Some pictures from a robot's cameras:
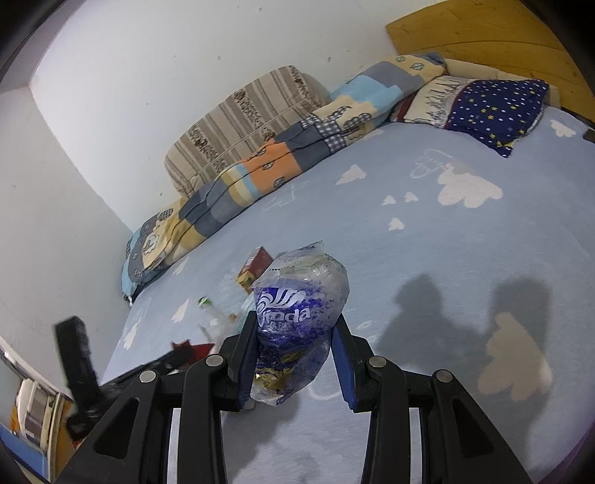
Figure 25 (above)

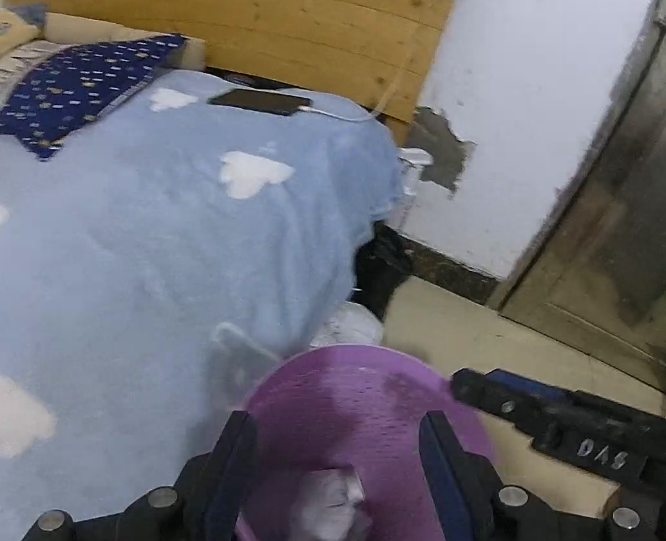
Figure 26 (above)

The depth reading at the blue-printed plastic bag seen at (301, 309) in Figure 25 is 10 cm.
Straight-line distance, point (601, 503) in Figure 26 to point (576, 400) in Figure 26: 75 cm.
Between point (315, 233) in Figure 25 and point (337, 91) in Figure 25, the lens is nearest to point (315, 233) in Figure 25.
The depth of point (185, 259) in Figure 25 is 84 cm.
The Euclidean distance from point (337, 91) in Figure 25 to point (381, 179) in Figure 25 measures 67 cm.
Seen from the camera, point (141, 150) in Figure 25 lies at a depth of 93 cm.
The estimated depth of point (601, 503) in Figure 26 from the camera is 61 cm.
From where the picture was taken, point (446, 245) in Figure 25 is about 26 cm away.
